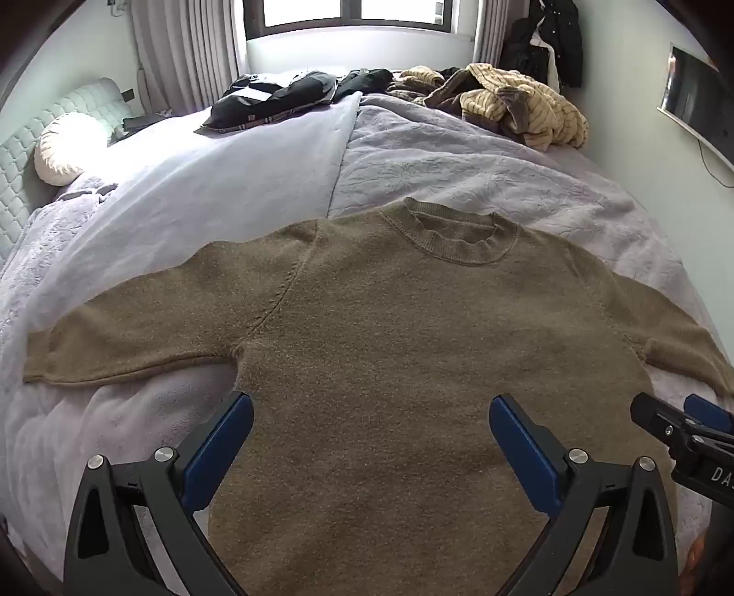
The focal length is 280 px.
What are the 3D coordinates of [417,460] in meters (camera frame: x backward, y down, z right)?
(-0.174, 0.102, 0.033)

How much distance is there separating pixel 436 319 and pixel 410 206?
0.16 m

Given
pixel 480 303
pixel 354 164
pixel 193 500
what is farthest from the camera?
pixel 354 164

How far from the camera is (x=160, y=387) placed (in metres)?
0.20

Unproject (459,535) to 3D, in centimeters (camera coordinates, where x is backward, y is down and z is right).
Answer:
(-13.6, 14.7, 5.9)

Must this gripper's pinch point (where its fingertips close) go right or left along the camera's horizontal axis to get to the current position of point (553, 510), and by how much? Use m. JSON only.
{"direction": "right", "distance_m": 0.049}

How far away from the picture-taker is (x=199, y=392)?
0.20 meters

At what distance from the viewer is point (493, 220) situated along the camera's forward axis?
0.34 m

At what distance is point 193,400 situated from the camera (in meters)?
0.20

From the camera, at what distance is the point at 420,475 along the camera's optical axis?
167mm

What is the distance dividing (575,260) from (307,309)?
0.34 metres

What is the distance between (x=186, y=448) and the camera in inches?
2.56

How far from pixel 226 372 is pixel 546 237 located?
0.40 metres

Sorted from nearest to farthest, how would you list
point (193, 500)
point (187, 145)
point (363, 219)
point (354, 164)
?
point (193, 500) < point (363, 219) < point (354, 164) < point (187, 145)

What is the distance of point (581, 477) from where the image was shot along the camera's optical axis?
49 mm

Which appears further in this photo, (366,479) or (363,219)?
(363,219)

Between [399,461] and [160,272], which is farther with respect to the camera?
[160,272]

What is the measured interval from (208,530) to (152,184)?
0.58 m

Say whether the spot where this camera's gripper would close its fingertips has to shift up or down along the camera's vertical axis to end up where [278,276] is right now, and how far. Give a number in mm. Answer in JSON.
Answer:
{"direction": "up", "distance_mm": 70}

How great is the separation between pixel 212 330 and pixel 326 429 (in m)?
0.13

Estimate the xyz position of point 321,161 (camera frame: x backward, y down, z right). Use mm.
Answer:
(-428, -257, -82)

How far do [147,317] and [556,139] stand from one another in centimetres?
92.8

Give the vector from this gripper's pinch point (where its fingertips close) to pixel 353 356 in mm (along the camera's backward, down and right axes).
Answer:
(-93, 0, -13)

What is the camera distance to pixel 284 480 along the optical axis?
16.3cm

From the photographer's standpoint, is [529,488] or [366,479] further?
[366,479]

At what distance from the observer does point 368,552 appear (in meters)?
0.13

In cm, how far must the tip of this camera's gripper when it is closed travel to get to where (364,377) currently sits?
8.4
